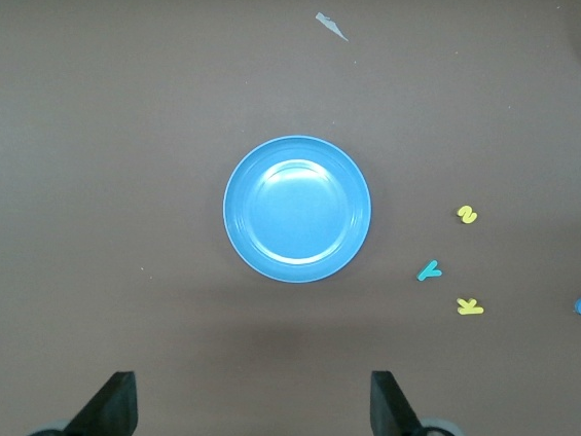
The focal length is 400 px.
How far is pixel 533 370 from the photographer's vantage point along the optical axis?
1.850ft

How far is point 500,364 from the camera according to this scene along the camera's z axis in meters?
0.564

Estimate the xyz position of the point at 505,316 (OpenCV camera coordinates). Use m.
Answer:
(0.302, 0.138, 0.561)

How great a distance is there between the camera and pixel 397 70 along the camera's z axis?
21.54 inches

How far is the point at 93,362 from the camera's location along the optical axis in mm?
582

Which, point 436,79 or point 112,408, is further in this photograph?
point 436,79

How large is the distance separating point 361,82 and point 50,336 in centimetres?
58.5

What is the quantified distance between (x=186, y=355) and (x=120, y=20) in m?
0.487

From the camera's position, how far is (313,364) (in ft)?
1.877

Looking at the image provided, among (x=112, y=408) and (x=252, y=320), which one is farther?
(x=252, y=320)

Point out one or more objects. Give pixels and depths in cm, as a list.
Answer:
- empty blue plate (297, 209): 55.3 cm

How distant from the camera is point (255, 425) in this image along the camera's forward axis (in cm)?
58.0

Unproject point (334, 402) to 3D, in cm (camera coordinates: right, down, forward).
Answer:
(6.4, 27.0, 57.4)

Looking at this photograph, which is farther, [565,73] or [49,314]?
[49,314]

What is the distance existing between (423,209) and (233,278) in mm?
282

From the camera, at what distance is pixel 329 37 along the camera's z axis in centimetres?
54.7

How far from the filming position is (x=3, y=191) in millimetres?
572

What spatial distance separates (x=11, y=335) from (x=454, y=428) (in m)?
0.672
